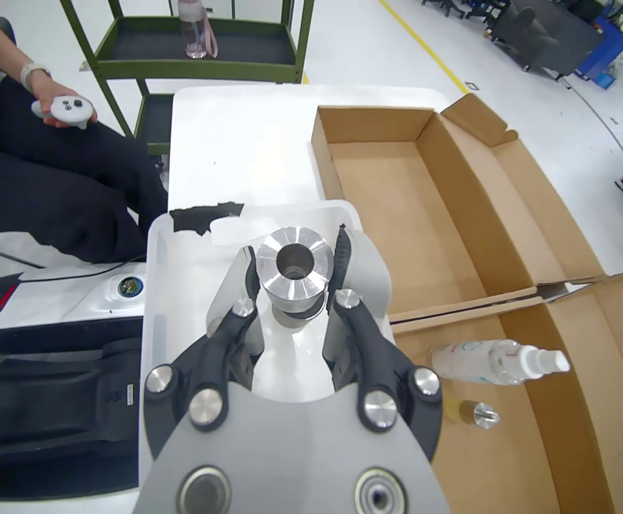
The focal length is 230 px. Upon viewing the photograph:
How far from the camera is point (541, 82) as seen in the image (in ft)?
7.06

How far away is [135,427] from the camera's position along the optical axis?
460mm

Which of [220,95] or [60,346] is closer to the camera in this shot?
[220,95]

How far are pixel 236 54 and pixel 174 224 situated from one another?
92.5 centimetres

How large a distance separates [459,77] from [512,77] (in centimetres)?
80.5

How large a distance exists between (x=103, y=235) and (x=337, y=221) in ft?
1.57

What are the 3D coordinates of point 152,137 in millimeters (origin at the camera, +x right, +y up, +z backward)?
(-635, 459, -957)

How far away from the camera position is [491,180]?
355 millimetres

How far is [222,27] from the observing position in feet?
2.85

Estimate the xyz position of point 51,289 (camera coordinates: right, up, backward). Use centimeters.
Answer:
(-53.9, -9.2, -46.7)

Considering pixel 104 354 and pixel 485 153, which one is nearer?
pixel 485 153

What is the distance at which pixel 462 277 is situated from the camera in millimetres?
324

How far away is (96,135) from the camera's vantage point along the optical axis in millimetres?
462

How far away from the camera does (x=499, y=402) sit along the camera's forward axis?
25.8 cm

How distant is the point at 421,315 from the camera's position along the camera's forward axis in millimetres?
230

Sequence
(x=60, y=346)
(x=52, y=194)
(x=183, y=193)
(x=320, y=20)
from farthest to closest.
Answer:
(x=320, y=20)
(x=60, y=346)
(x=52, y=194)
(x=183, y=193)

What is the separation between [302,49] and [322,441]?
3.138 ft

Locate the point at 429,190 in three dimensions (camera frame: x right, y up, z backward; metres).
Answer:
(0.213, 0.095, -0.386)

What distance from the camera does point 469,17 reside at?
279.6 cm

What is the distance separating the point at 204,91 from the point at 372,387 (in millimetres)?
547

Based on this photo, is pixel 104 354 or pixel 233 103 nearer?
pixel 233 103

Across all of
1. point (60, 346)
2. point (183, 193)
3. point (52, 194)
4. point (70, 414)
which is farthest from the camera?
point (60, 346)

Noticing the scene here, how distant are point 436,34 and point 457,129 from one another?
2971 mm
